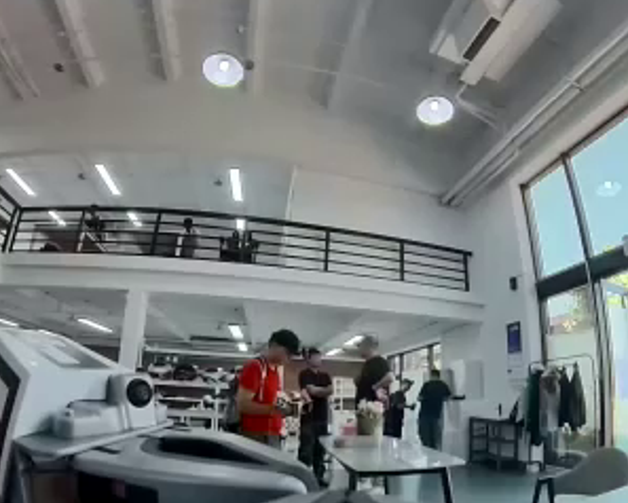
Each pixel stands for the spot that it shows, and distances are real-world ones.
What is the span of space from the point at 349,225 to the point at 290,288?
4.942ft

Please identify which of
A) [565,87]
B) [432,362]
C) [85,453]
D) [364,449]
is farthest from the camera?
[432,362]

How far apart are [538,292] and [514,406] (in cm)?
177.0

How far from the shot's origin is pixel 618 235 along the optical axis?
2.99 meters

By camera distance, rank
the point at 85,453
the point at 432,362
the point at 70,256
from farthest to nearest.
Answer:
1. the point at 432,362
2. the point at 70,256
3. the point at 85,453

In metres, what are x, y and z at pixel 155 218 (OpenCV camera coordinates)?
(-2.450, -0.581, 4.921)

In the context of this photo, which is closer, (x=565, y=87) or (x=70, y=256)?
(x=565, y=87)

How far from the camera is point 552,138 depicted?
394.0cm

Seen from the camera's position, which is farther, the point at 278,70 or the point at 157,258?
the point at 278,70

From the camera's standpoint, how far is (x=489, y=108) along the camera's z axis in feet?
15.61

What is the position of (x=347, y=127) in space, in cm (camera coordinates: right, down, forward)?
(54.3, -214.2, 555.9)

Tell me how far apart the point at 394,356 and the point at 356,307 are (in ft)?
7.58

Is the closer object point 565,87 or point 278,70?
point 565,87

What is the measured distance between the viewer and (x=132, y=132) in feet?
16.70

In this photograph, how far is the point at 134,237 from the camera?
186.71 inches

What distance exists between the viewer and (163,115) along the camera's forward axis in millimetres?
5161

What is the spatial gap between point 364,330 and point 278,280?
7.566 feet

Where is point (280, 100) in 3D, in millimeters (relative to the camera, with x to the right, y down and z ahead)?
(-587, -2546, 5425)

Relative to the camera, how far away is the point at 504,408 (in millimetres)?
3873

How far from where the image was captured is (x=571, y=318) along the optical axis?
137.16 inches

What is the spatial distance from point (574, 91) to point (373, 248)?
3.70 m

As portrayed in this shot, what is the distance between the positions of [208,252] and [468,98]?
4.64 m

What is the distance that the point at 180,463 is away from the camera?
0.334ft
